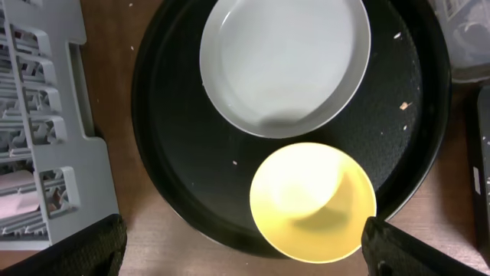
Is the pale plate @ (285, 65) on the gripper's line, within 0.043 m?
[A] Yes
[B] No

B

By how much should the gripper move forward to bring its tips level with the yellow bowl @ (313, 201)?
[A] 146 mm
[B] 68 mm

A

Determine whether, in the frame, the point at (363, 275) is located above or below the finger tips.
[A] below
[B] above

A

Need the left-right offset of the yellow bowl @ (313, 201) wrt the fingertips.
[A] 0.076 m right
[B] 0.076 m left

A

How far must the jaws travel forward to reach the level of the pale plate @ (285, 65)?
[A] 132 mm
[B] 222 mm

B

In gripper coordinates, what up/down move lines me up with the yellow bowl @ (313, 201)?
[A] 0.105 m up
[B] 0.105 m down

B

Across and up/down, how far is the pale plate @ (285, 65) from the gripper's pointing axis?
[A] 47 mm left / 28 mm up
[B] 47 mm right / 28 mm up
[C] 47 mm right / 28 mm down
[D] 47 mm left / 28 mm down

B

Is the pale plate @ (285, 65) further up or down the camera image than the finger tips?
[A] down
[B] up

B

